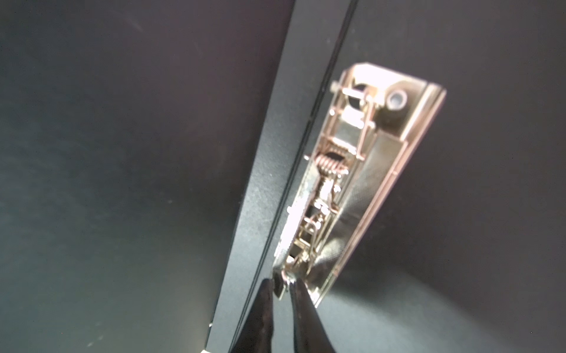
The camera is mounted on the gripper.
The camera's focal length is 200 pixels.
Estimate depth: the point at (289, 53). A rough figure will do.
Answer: approx. 8 centimetres
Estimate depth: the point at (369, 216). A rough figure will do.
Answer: approx. 7 centimetres
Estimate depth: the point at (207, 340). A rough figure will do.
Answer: approx. 16 centimetres
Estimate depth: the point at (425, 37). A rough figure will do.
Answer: approx. 6 centimetres
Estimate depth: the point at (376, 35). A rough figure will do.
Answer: approx. 7 centimetres
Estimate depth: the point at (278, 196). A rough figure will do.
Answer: approx. 9 centimetres
